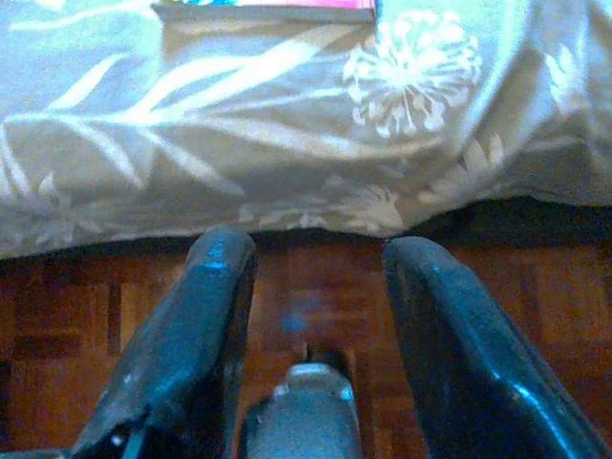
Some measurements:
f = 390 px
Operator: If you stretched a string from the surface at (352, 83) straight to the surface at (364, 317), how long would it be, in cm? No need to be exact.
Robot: Just about 47 centimeters.
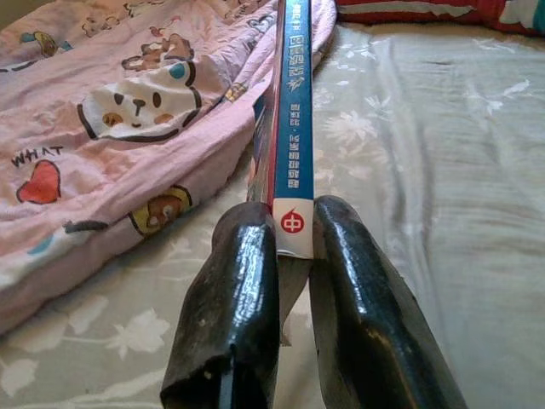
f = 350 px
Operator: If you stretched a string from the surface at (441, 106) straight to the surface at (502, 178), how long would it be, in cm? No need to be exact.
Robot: Just about 19 centimeters.
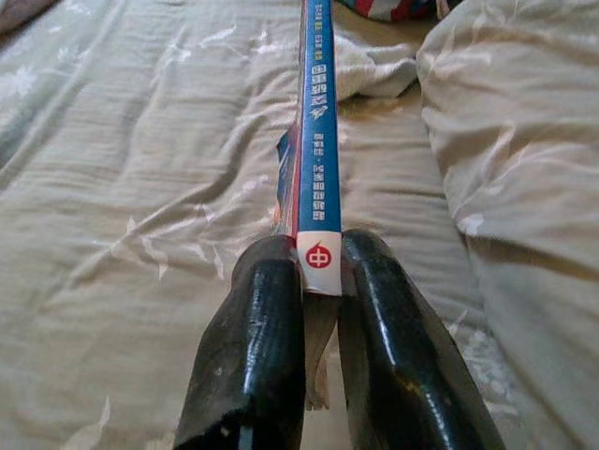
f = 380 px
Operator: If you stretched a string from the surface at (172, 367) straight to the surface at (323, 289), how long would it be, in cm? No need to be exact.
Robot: Just about 27 centimeters.
